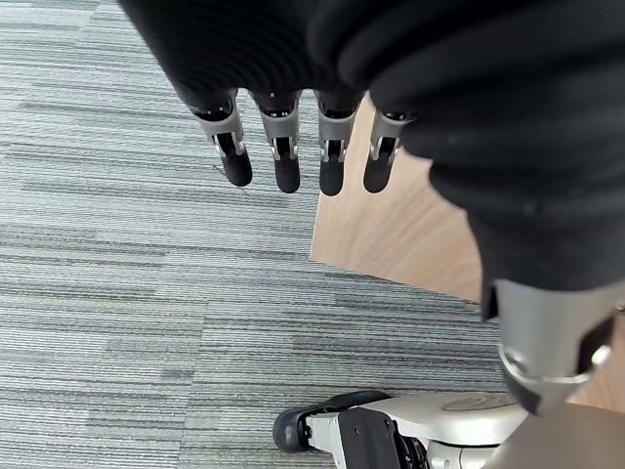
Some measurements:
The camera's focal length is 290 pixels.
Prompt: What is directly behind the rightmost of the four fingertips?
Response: a light wooden surface

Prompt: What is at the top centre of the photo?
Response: black and grey robot fingers

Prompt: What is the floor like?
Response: The floor is covered with grey striped carpet.

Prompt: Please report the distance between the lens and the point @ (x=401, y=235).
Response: 14.2 in.

